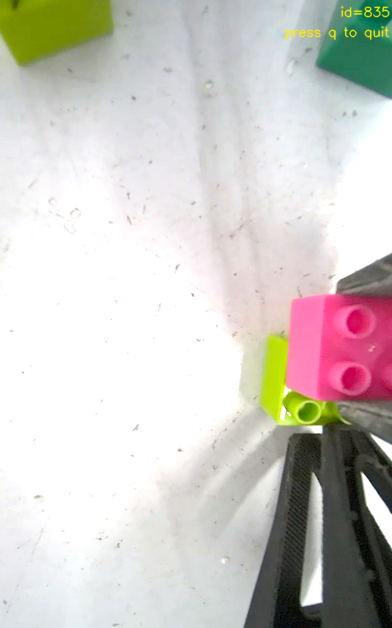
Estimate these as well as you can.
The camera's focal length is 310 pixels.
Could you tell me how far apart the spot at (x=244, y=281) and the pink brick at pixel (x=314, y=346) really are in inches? 1.6
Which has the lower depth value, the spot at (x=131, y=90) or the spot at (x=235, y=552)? spot at (x=131, y=90)
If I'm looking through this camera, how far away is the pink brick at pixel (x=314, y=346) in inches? 3.6
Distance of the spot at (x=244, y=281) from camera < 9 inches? Yes
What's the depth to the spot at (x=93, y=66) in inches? 4.3
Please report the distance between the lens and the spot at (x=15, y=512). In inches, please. 4.7
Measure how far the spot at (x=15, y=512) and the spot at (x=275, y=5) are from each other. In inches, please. 8.2
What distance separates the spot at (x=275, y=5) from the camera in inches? 4.5
